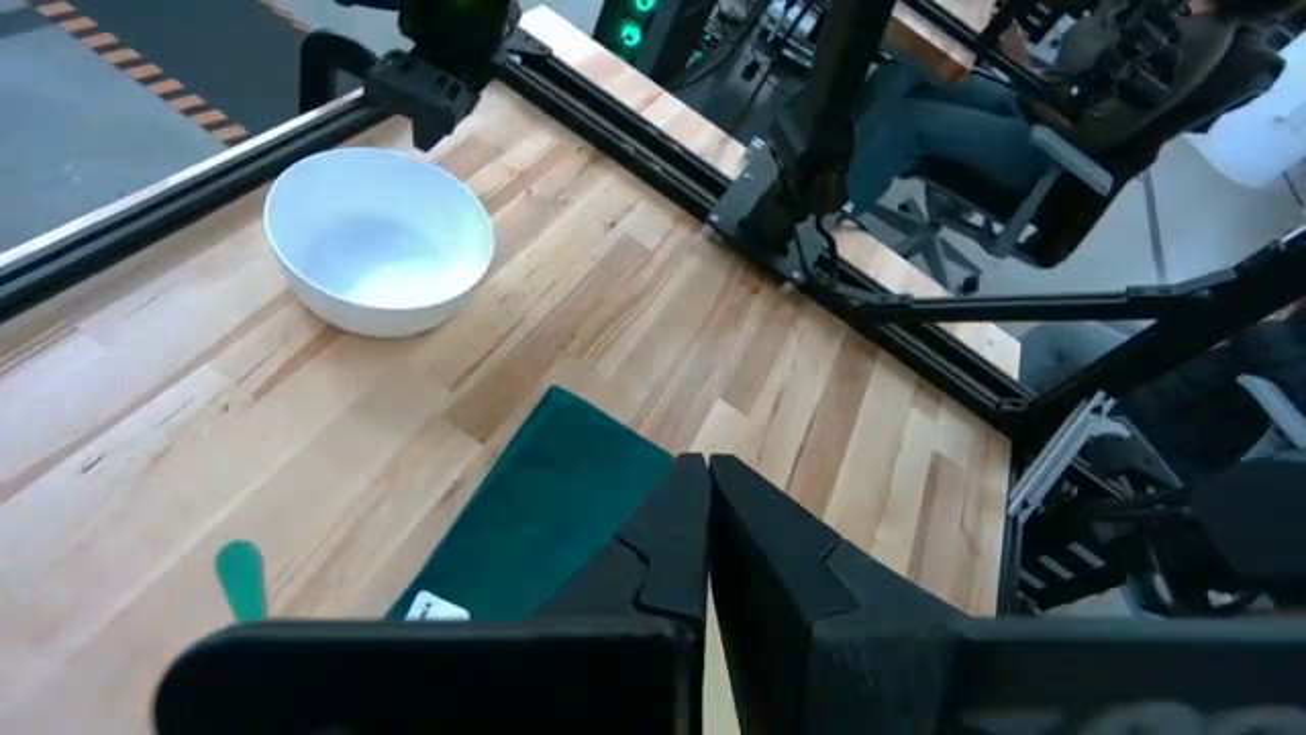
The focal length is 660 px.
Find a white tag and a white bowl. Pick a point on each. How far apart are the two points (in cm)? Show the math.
White tag: pixel (429, 601), depth ≈ 40.1 cm
White bowl: pixel (378, 225), depth ≈ 54.8 cm
Gap across the image ≈ 27.8 cm
Depth gap = 54.8 - 40.1 = 14.7 cm
Distance = √(gap across the image² + depth gap²) = √(27.8² + 14.7²) = 31.4 cm
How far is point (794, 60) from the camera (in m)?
2.737
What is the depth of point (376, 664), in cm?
3.4
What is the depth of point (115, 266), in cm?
45.0
